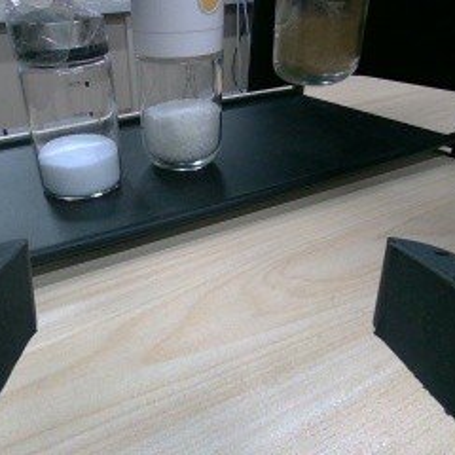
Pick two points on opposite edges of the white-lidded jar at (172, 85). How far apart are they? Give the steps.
Actual span ≈ 5.5 cm
Endpoints: (139, 85), (220, 85)
Apparent span = 220 - 139 = 81 px
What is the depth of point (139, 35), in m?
0.256
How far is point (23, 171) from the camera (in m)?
0.319
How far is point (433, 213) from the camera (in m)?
0.259
